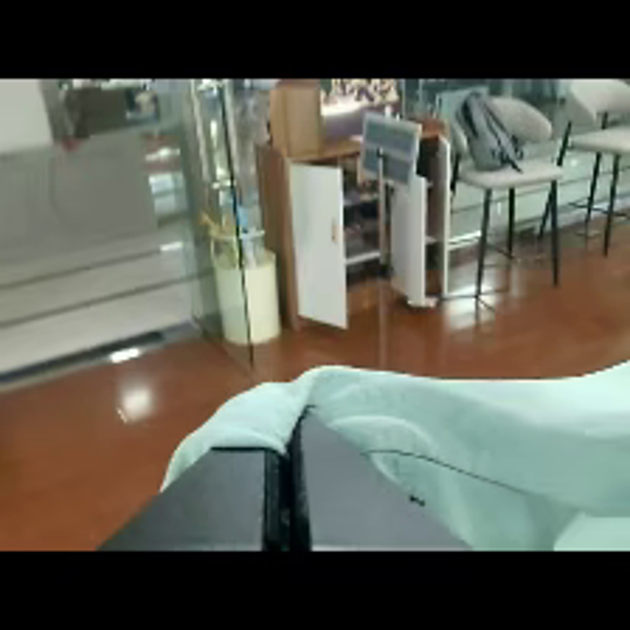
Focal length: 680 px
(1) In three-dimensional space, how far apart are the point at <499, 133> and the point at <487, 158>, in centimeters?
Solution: 14.7 cm
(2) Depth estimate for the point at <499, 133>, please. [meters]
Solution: 3.589 m
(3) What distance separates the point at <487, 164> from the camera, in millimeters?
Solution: 3604 mm
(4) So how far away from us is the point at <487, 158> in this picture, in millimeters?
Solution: 3590 mm
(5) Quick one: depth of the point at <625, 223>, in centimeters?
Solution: 437.3 cm
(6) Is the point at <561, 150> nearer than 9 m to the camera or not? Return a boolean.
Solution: true
